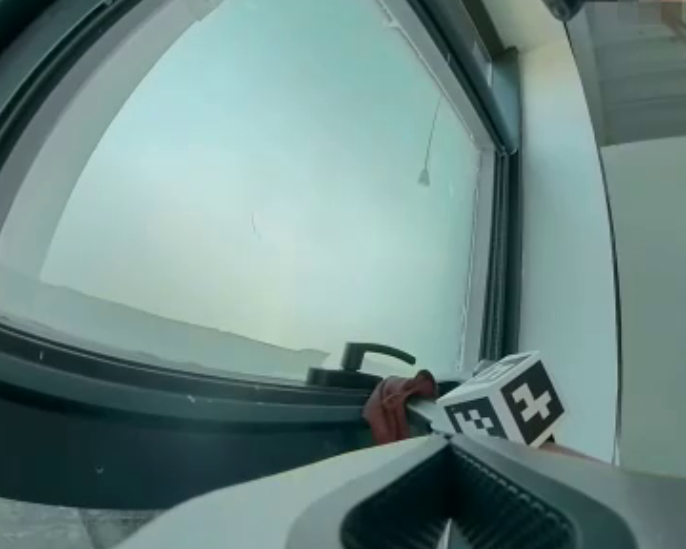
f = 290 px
| the point at (412,387) z-depth (centimeters) | 31.4 |
| direct distance the point at (629,380)–the point at (667,386) (centimeters) | 9.1 |
| distant one of the point at (511,155), the point at (403,208) | point at (511,155) |
| the point at (667,386) depth (centimeters) | 32.8 |
